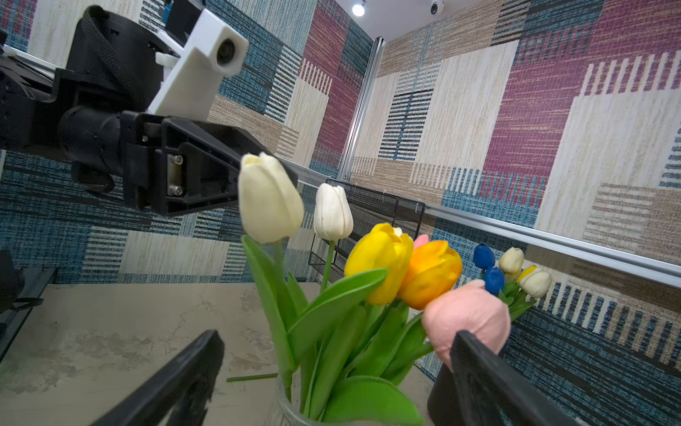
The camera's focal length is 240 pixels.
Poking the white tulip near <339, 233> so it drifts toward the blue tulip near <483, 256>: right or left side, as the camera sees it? left
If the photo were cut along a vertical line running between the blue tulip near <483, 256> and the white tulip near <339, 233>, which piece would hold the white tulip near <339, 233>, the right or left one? left
